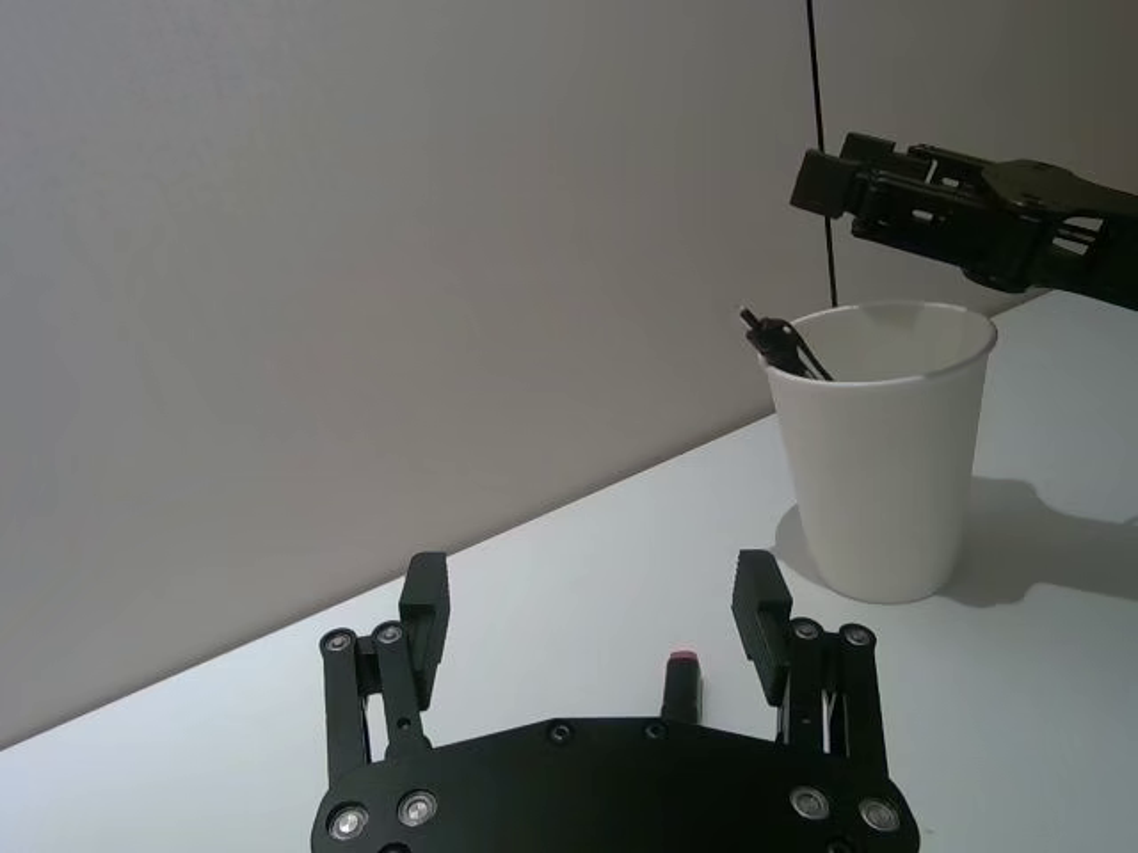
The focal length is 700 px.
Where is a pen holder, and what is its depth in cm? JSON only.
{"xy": [884, 455], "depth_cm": 26.1}
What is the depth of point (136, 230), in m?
0.31
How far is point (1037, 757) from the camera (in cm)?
22.8
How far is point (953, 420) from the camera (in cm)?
25.2
